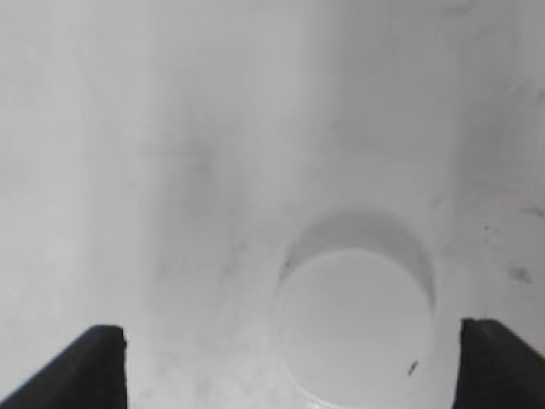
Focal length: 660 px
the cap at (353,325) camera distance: 0.162 metres
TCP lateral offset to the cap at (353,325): right: 0.015 metres
